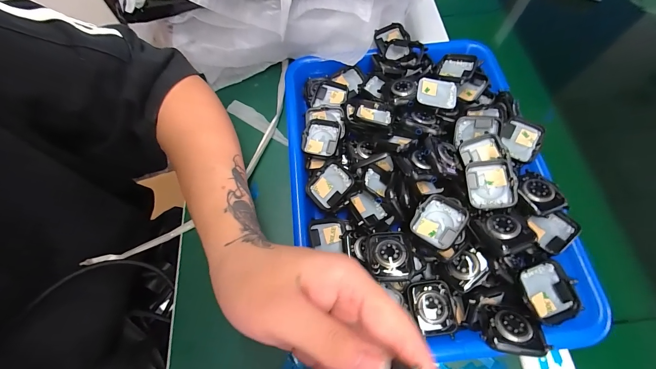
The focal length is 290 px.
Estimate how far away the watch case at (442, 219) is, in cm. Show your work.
Endpoints: (455, 199), (426, 242)
Physical size ~ 4.4 cm
Size in the image = sqrt((455 - 426)**2 + (242 - 199)**2) = 52 px
Distance = focal length * physical size / size in the image = 290 * 4.4 / 52 = 24.5 cm
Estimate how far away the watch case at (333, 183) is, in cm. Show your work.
Endpoints: (314, 202), (349, 171)
Physical size ~ 4.5 cm
Size in the image = sqrt((349 - 314)**2 + (202 - 171)**2) = 47 px
Distance = focal length * physical size / size in the image = 290 * 4.5 / 47 = 27.8 cm
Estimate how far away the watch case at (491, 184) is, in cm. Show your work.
Endpoints: (466, 184), (517, 184)
Physical size ~ 4.4 cm
Size in the image = 517 - 466 = 51 px
Distance = focal length * physical size / size in the image = 290 * 4.4 / 51 = 25.0 cm
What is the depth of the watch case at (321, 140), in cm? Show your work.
Endpoints: (302, 138), (340, 138)
Physical size ~ 4.1 cm
Size in the image = 340 - 302 = 38 px
Distance = focal length * physical size / size in the image = 290 * 4.1 / 38 = 31.3 cm
